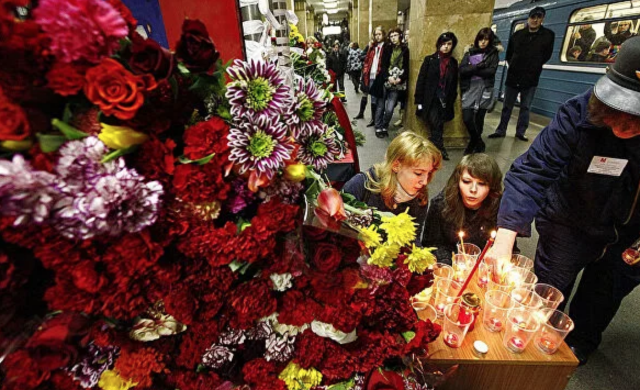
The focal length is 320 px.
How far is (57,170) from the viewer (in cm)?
51

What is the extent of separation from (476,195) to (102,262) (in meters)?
2.11

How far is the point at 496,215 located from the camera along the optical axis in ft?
7.30

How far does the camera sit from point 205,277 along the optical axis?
27.3 inches

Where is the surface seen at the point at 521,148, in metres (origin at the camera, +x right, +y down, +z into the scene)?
(3.49, -0.81, 5.59)

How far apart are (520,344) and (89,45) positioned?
1.55 meters

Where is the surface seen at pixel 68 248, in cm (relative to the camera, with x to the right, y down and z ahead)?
(-45, 10, 57)

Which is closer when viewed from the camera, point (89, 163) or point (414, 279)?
point (89, 163)

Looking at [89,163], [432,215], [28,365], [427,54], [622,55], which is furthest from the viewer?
[427,54]

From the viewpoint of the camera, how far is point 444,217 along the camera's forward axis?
2.29 m

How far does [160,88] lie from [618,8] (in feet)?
25.1

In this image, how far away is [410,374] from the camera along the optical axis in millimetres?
969

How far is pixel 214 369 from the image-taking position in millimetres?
842

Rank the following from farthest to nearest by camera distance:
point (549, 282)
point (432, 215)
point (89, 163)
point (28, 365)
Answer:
point (432, 215) → point (549, 282) → point (28, 365) → point (89, 163)

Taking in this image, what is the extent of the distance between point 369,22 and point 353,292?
49.0ft

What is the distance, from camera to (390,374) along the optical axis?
0.91 metres

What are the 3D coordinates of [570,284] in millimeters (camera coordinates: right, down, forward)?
(1536, 547, 1974)

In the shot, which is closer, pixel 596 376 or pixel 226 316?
pixel 226 316

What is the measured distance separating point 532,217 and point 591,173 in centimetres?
36

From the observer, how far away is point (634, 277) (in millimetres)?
1749

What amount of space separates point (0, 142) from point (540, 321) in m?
1.62

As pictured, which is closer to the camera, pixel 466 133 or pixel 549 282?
pixel 549 282

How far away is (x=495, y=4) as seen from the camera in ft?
34.5
